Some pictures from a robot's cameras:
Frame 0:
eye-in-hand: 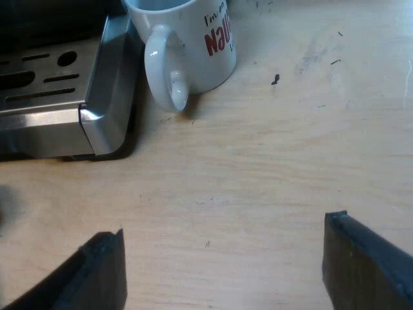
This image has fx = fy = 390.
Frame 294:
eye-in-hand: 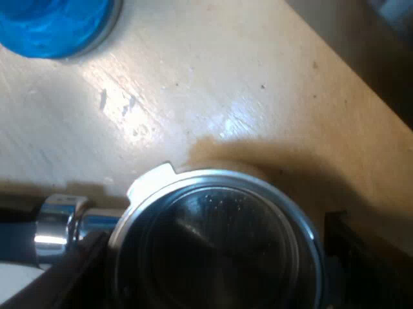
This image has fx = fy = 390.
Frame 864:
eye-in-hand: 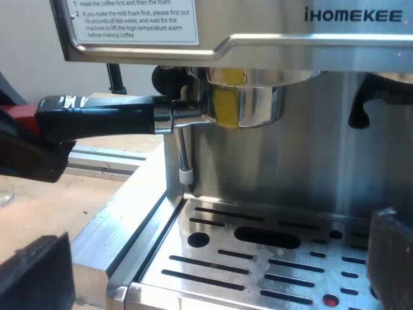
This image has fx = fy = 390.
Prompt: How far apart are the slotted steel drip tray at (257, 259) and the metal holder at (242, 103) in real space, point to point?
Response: The distance separating the slotted steel drip tray at (257, 259) and the metal holder at (242, 103) is roughly 13 centimetres.

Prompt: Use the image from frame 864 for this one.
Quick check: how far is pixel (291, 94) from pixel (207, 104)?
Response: As the crow flies, pixel (291, 94) to pixel (207, 104) is 9 centimetres.

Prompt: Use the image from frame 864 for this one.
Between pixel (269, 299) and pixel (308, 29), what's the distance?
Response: The segment joining pixel (269, 299) and pixel (308, 29) has a length of 19 centimetres.

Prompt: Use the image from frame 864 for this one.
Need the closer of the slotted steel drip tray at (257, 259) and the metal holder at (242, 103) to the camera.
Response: Between the metal holder at (242, 103) and the slotted steel drip tray at (257, 259), the nearer to the camera turns out to be the metal holder.

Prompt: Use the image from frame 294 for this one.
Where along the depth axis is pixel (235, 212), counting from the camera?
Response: Judging by eye, pixel (235, 212) is 13 centimetres from the camera.

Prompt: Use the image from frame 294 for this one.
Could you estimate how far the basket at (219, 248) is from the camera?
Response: The camera's distance to the basket at (219, 248) comes out to 14 centimetres.

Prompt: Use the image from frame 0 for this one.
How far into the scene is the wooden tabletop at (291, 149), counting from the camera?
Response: The camera depth at the wooden tabletop at (291, 149) is 32 centimetres.

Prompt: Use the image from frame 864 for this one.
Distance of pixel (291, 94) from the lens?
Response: The camera depth at pixel (291, 94) is 31 centimetres.

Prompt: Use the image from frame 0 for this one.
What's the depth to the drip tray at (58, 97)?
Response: Along the camera's viewing axis, the drip tray at (58, 97) is 33 centimetres out.

